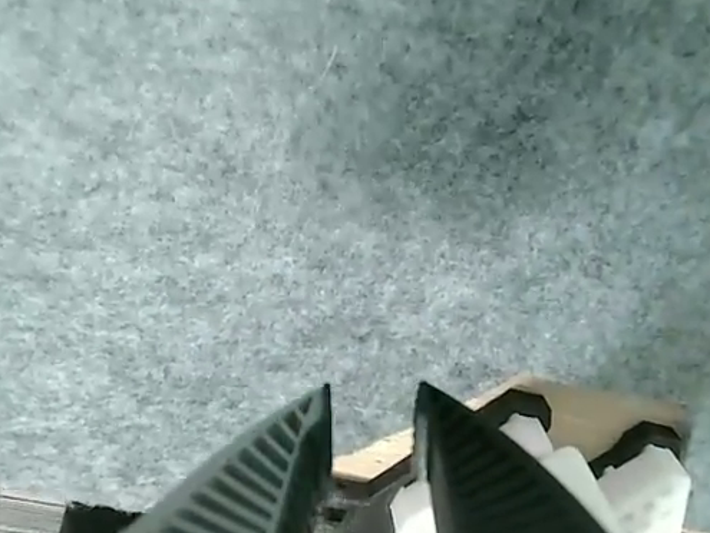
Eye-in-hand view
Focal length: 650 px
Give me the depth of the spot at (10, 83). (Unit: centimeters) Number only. 14.1
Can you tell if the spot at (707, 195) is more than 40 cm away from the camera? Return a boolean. False
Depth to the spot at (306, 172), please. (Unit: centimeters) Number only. 15.7
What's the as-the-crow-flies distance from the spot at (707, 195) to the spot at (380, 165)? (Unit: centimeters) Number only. 8.9
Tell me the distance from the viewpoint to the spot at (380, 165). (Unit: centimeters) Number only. 15.8
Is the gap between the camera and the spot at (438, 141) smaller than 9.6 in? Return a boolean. True
